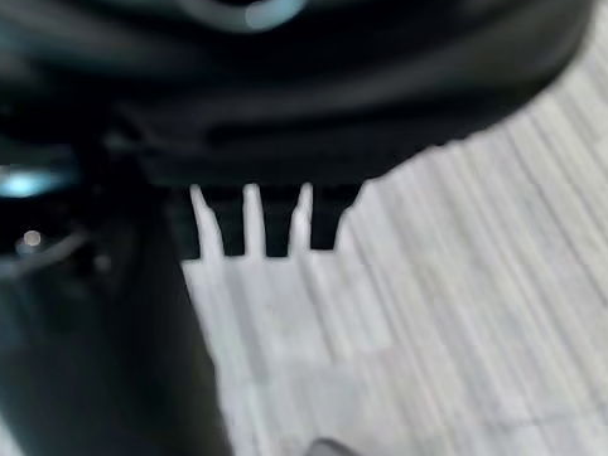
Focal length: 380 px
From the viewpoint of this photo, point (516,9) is 2.4 inches away.
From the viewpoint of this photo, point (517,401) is 22.5 inches away.
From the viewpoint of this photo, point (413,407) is 22.4 inches away.
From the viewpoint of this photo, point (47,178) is 2.6 inches away.
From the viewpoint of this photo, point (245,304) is 26.0 inches away.
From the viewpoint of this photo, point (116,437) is 2.9 inches away.
